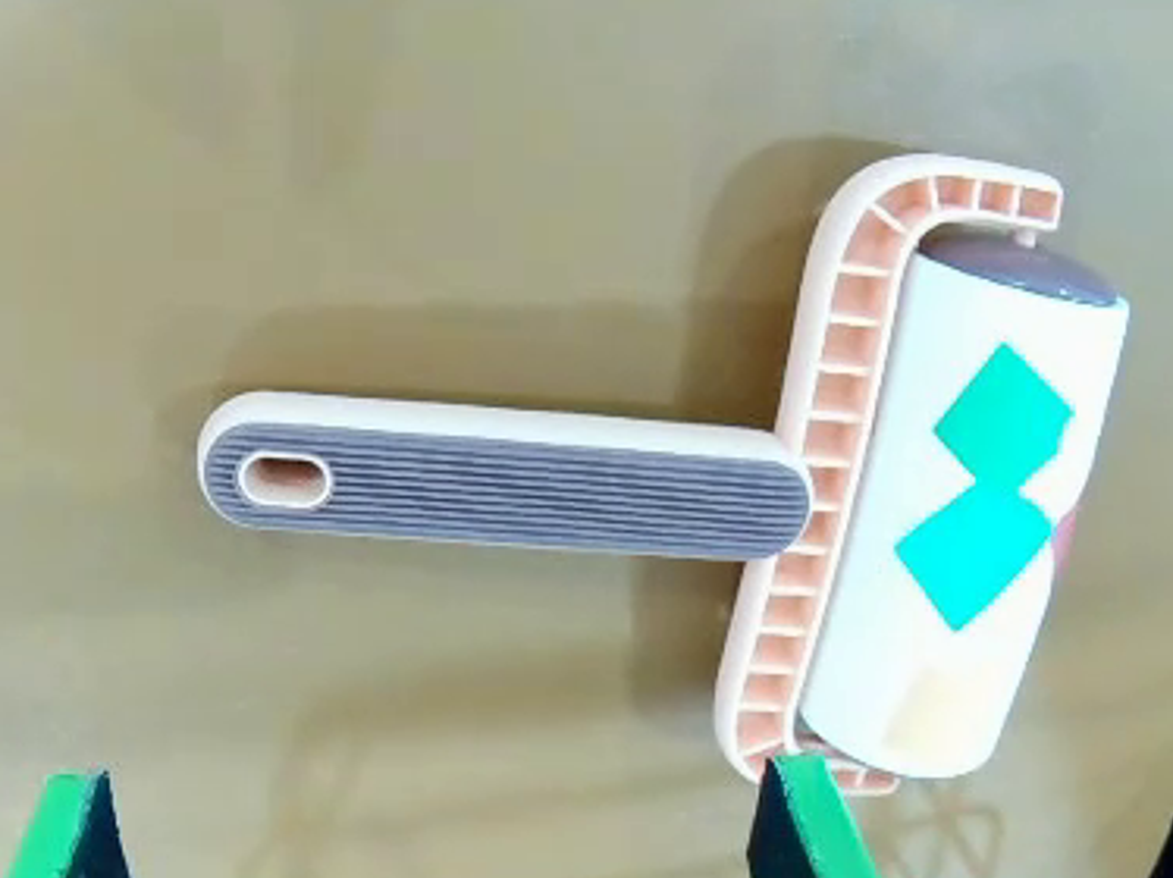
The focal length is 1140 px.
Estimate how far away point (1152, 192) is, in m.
0.218
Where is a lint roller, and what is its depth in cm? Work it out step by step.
Position in the image: (315, 462)
Opposite edges: (198, 454), (811, 499)
Span in the image = √((811 − 198)² + (499 − 454)²) = 615 px
True span ≈ 11.8 cm
Distance from the camera = focal length × true span / span in the image = 1140 × 11.8 / 615 = 21.9 cm
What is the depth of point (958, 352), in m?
0.195
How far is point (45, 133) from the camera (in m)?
0.190
